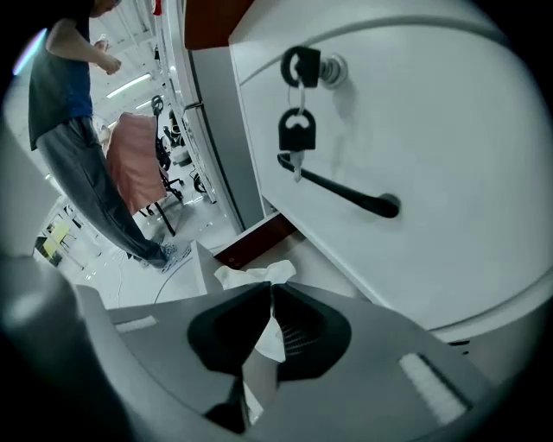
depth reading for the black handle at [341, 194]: 0.07 m
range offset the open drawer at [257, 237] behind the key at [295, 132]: 0.24 m
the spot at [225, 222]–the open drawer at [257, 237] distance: 0.71 m
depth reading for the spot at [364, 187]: 0.07 m
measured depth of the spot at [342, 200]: 0.09 m
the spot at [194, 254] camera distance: 0.21 m
